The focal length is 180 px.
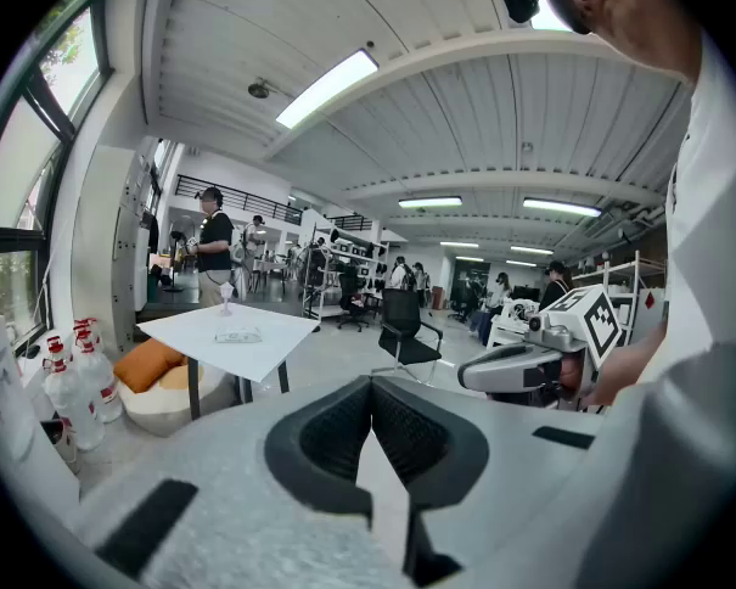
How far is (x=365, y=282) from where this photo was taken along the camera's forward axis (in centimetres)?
437.6

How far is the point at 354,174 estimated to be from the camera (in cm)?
310.1

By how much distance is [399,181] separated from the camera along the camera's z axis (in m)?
2.96

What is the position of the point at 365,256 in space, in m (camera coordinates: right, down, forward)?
(-0.059, -0.926, 4.371)

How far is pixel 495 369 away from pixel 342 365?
2180 millimetres

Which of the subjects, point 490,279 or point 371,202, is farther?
point 490,279

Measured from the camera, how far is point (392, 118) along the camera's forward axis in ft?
5.19

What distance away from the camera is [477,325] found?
398.9 centimetres

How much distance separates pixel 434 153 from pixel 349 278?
2.74 metres

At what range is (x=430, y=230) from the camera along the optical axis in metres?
4.98

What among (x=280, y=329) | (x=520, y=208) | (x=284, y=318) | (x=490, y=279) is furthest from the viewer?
(x=490, y=279)

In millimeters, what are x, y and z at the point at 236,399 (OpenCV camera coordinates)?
(-1007, 819, 1140)

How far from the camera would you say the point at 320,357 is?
7.382 ft

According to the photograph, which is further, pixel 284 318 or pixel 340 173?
pixel 340 173

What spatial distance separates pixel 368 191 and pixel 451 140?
2.10 metres

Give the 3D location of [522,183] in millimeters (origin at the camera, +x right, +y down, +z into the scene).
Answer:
(2196, -1563, 1887)

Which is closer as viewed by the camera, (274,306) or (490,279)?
(274,306)

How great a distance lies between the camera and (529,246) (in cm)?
420.0

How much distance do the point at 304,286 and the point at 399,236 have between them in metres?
3.24

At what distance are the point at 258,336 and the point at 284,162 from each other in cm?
337.6

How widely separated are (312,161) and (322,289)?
2.36 m

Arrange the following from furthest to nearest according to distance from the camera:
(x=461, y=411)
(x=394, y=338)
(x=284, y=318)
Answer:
(x=394, y=338)
(x=284, y=318)
(x=461, y=411)

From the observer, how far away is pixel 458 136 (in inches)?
64.94
